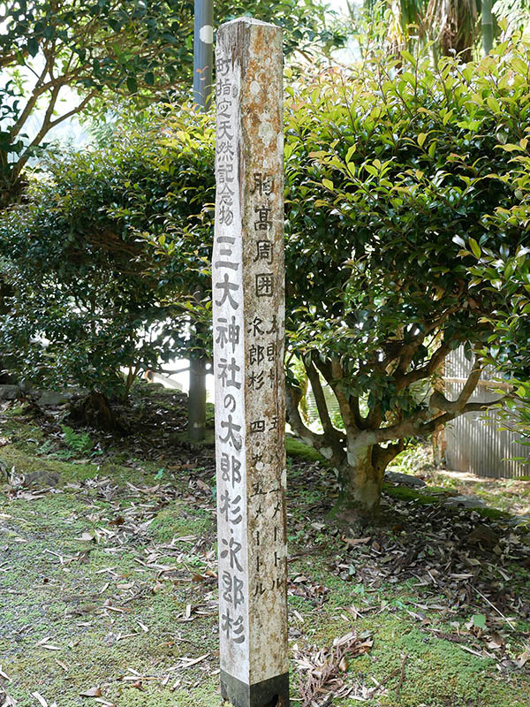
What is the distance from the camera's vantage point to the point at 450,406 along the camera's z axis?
4047 mm

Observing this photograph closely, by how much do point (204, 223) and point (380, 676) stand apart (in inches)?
111

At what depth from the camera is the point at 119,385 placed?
593 centimetres

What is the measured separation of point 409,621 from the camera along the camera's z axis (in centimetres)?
336

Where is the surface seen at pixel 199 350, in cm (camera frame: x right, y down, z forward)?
(-53, -2, 555)

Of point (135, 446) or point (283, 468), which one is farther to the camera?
point (135, 446)

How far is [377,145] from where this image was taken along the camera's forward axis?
3.62m

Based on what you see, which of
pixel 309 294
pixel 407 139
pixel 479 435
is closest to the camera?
pixel 407 139

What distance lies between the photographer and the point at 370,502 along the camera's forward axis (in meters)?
4.43

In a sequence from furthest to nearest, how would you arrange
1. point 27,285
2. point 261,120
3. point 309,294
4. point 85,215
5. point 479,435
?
point 479,435 > point 27,285 > point 85,215 > point 309,294 > point 261,120

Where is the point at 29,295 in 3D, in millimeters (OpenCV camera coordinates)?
(-2209, -543, 6453)

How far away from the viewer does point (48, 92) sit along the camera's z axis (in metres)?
10.5

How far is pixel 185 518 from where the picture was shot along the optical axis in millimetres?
4613

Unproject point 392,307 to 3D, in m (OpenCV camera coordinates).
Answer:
(0.65, -0.24, 3.49)

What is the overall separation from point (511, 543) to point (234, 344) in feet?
8.73

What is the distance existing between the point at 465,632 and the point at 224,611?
1.28m

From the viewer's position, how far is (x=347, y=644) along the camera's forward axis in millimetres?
3139

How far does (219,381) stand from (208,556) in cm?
181

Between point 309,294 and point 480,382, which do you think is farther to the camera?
point 480,382

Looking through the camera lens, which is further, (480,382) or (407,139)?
(480,382)

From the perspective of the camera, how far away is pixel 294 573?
383cm

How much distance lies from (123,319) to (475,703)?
4.05 meters

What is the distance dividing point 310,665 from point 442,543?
1477 mm
